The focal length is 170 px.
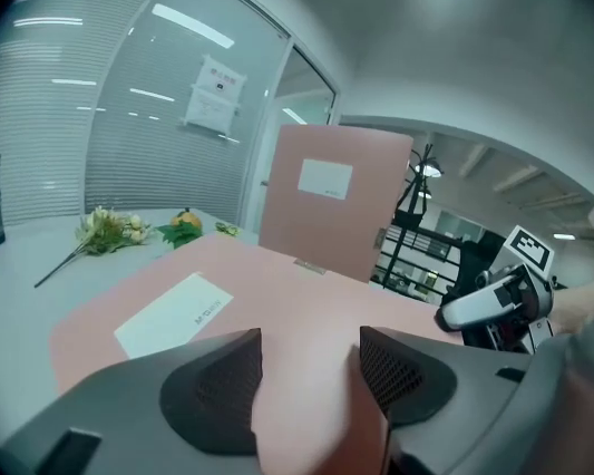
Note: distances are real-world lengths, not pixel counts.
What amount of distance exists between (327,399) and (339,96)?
258.2 cm

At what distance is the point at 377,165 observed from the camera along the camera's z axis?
22.6 centimetres

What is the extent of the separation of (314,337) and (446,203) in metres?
3.90

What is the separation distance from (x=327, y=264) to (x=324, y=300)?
0.17 meters

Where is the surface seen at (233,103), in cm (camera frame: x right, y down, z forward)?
(-46.2, -94.7, 99.2)

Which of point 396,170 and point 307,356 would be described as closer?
point 307,356

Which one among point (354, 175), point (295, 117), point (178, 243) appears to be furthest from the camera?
point (295, 117)

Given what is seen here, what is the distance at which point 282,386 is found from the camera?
0.08m

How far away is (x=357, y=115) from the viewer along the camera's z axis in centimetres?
176.7

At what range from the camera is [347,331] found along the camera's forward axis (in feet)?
0.34

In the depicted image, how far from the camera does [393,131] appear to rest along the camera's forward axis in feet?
7.28

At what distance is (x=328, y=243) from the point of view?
0.924 feet

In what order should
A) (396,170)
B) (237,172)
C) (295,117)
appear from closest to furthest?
(396,170)
(237,172)
(295,117)

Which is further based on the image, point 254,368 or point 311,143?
point 311,143

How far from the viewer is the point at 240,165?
4.141 feet

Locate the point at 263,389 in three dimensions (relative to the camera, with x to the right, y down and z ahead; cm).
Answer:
(-2.1, 8.4, 7.3)

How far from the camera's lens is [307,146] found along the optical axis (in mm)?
277

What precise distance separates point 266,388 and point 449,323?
149 millimetres

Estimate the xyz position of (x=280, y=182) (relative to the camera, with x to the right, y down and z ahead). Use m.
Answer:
(-0.032, -0.105, 0.313)

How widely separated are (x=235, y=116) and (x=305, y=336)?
1.42 m

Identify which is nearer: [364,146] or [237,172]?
[364,146]

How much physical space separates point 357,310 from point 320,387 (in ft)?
0.20

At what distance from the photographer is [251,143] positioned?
1.25 meters
